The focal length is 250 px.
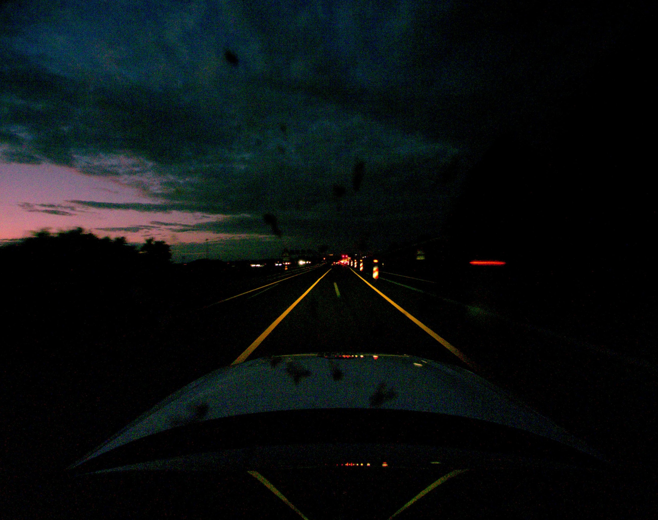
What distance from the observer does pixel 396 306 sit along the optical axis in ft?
25.7

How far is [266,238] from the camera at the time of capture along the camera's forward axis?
27126 millimetres

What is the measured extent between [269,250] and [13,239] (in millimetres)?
29454

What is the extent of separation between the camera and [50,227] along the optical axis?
38.2 m

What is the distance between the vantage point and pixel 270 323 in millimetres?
5963

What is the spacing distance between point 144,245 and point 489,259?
2658 inches

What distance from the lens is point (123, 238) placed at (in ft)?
183

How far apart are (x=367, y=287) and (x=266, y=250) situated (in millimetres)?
16694

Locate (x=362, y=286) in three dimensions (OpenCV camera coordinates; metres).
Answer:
(1.68, 1.55, 14.12)

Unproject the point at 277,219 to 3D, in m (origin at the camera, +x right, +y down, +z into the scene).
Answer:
(-6.22, -4.25, 27.43)

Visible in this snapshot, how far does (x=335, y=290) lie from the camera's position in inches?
477

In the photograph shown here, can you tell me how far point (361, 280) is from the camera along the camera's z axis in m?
18.2

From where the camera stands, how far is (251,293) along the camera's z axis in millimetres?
11446

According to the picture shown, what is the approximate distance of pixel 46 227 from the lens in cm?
3779

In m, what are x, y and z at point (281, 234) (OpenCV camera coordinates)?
(-5.83, -2.70, 27.70)

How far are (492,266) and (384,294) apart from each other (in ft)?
40.7

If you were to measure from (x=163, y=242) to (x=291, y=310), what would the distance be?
6294 centimetres

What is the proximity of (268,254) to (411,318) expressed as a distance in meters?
23.1
